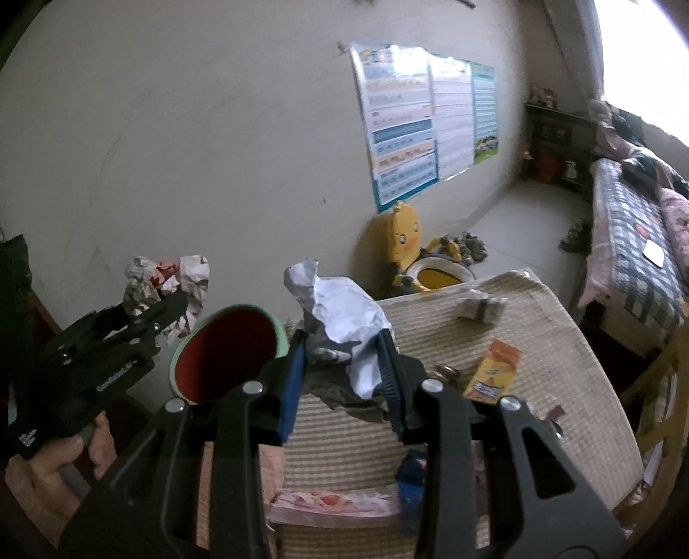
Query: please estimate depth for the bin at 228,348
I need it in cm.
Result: 53.6cm
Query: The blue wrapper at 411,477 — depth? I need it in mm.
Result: 219mm
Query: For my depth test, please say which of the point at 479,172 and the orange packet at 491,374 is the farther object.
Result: the point at 479,172
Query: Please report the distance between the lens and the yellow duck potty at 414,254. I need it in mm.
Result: 987mm
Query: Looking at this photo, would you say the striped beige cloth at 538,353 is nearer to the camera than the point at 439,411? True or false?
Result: false
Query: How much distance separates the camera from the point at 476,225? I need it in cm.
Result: 143.8cm
